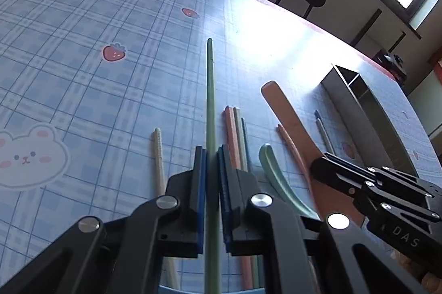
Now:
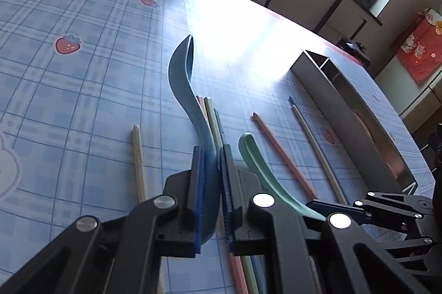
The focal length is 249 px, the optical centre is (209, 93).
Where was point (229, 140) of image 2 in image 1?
[252, 147]
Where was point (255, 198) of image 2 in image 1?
[253, 198]
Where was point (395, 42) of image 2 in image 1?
[433, 57]
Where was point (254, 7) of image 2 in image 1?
[292, 19]
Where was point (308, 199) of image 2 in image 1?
[317, 206]
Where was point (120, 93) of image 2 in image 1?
[159, 99]
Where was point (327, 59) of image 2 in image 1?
[357, 75]
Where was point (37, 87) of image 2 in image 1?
[86, 90]
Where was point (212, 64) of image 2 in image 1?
[245, 75]
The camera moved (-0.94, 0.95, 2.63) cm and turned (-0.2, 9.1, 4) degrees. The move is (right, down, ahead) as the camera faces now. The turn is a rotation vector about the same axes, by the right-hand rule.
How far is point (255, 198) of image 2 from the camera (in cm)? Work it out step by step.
Match in image 1: (253, 198)
Lens distortion: too large to triangulate
Depth by eye: about 7.8 cm
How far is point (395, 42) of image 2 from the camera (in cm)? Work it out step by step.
Match in image 1: (433, 57)
Lens distortion: too large to triangulate
Depth by eye: about 164.7 cm
